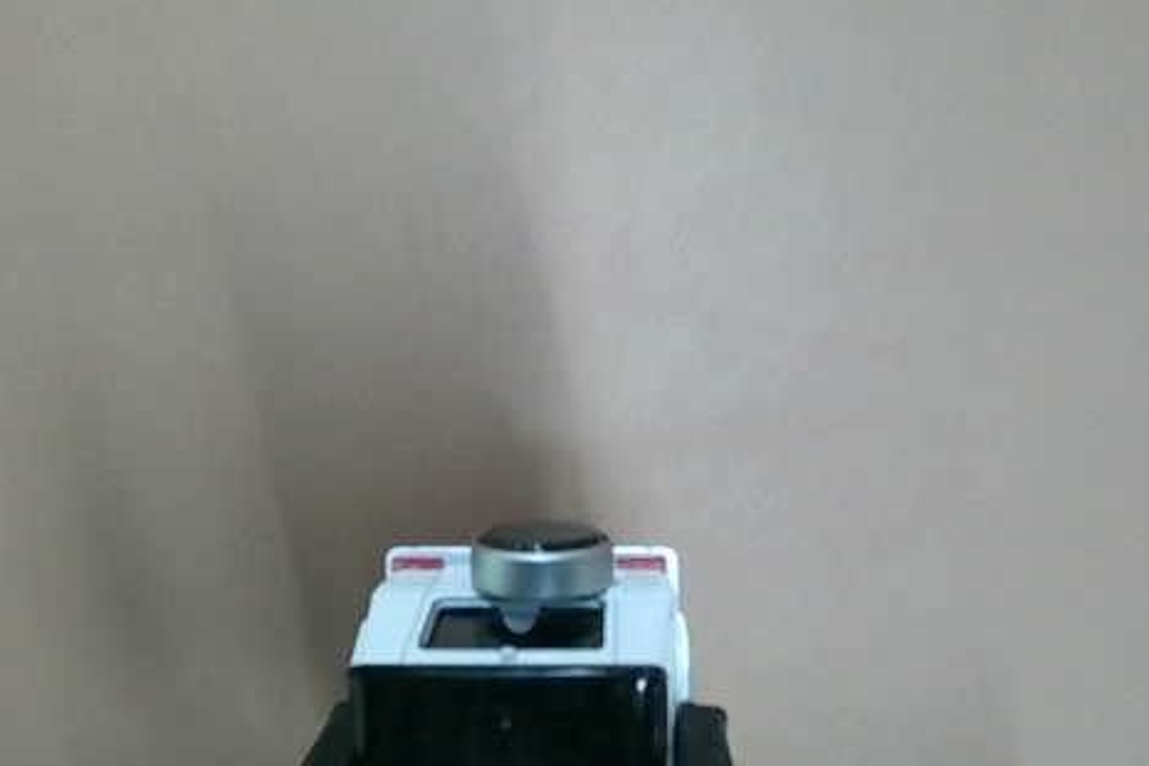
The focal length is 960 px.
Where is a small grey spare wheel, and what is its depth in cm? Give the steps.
Position in the image: (544, 557)
Edges: (473, 563), (614, 563)
Span in pixels = 614 - 473 = 141 px
Actual span ≈ 2.2 cm
Distance = focal length · actual span / span in pixels = 960 · 2.2 / 141 = 15.0 cm
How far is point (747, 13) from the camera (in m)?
0.21
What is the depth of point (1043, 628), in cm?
23.2
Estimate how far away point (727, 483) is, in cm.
22.4
